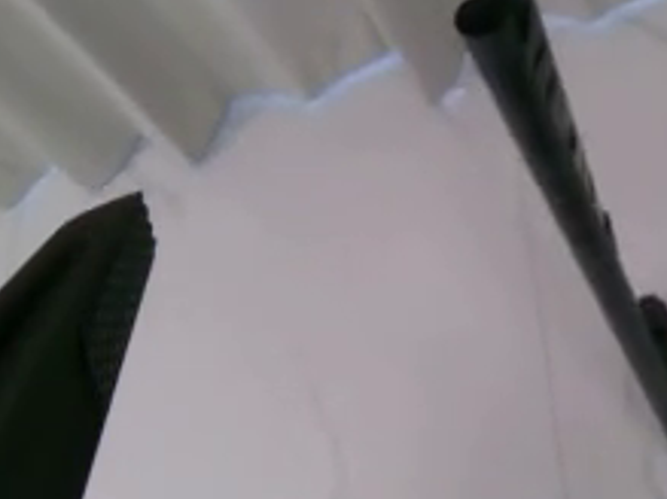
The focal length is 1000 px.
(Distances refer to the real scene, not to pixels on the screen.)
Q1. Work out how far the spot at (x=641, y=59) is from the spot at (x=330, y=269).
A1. 49.4 cm or so.

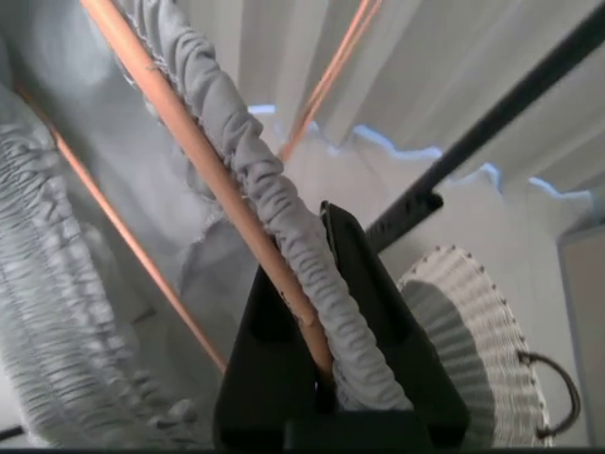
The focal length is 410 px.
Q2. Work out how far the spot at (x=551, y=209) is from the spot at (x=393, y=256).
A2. 67.0 cm or so.

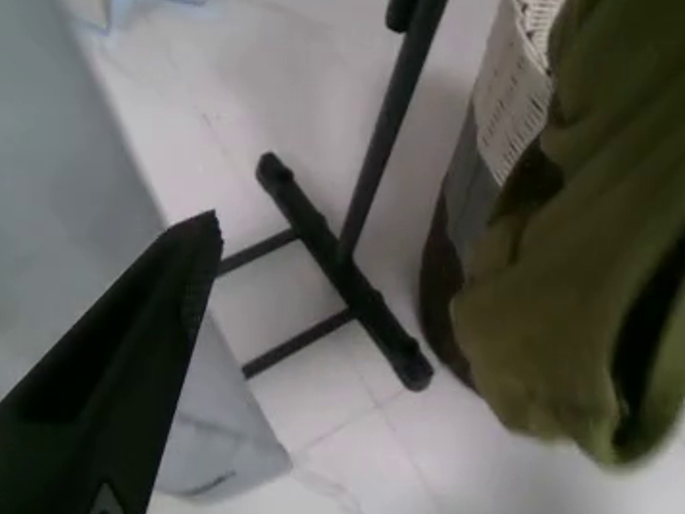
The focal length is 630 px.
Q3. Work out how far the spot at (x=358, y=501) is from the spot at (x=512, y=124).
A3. 48.4 cm or so.

